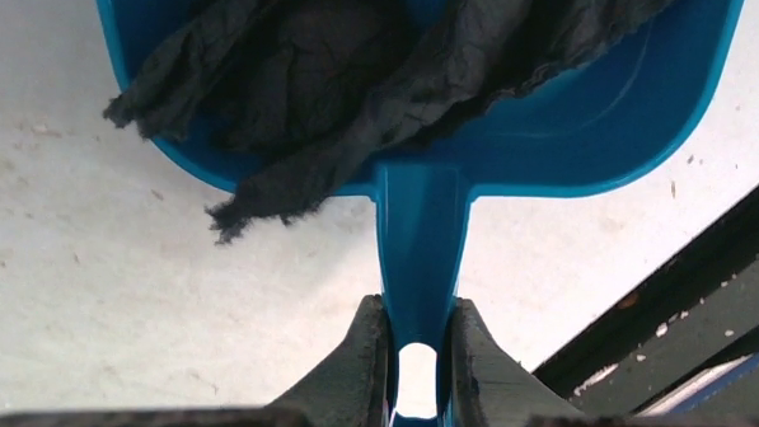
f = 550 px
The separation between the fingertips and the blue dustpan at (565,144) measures 2 inches.
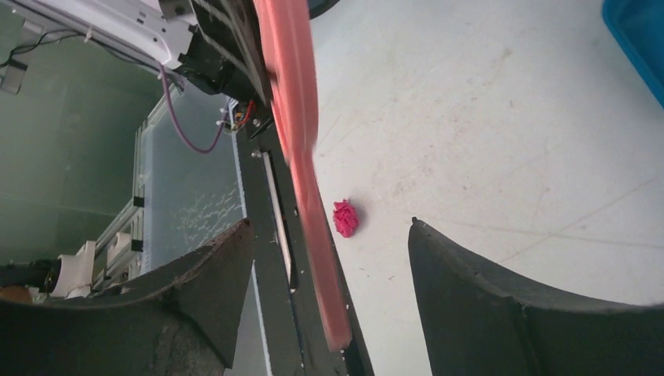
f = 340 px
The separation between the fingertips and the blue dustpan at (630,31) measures 12 inches.
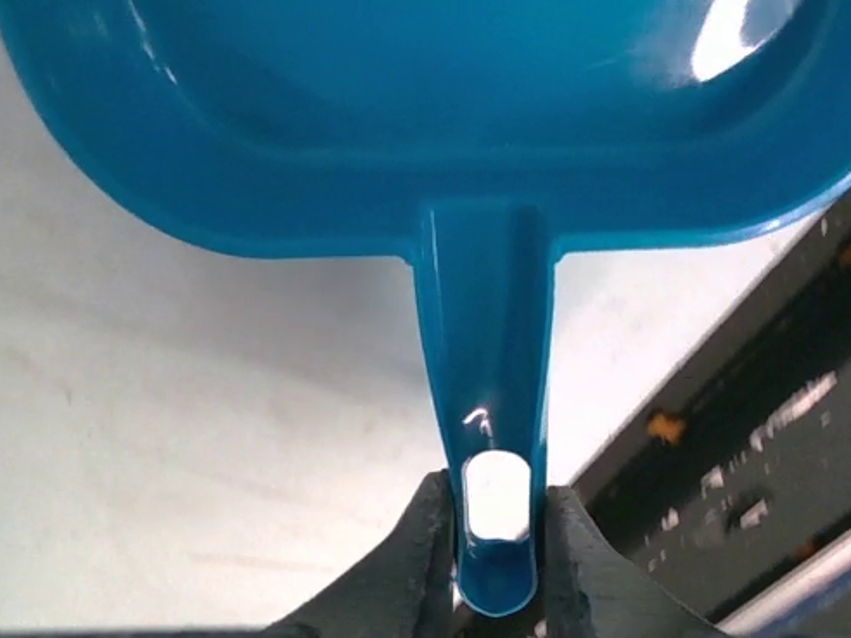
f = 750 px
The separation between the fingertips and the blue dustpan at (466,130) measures 3 inches.
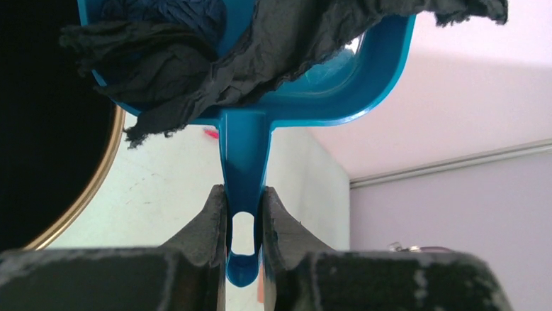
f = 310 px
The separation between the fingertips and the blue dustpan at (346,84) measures 3 inches.
